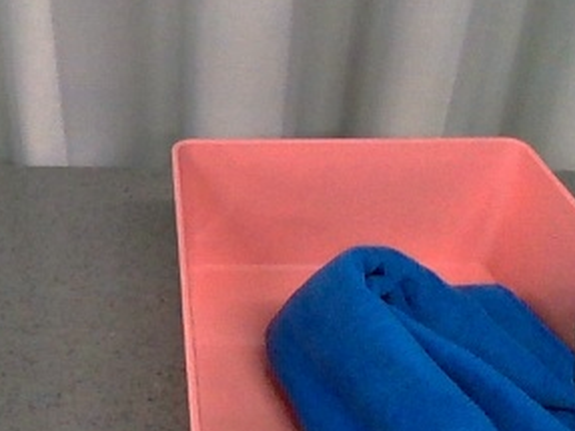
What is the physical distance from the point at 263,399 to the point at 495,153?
0.760 feet

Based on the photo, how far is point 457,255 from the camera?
1.997 feet

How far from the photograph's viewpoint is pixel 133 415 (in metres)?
0.464

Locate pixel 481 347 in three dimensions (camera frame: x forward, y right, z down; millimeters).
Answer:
(456, 102, 70)

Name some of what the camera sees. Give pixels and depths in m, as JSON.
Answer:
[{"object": "blue towel", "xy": [435, 427], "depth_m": 0.380}]

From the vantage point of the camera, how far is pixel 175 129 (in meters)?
0.725

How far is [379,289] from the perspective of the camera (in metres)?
0.433

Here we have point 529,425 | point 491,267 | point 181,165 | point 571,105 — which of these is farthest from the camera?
point 571,105

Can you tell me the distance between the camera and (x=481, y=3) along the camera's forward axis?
0.660 meters

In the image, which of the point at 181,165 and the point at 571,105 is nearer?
the point at 181,165

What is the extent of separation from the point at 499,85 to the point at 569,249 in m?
0.262

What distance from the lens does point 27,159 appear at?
687mm

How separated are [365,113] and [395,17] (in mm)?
98

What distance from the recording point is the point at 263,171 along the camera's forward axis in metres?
0.551

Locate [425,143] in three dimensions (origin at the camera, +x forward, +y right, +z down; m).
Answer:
(0.558, 0.092, -0.050)

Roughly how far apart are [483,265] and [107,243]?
0.276 meters

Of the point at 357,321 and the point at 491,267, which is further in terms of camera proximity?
the point at 491,267

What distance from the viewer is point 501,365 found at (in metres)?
0.455
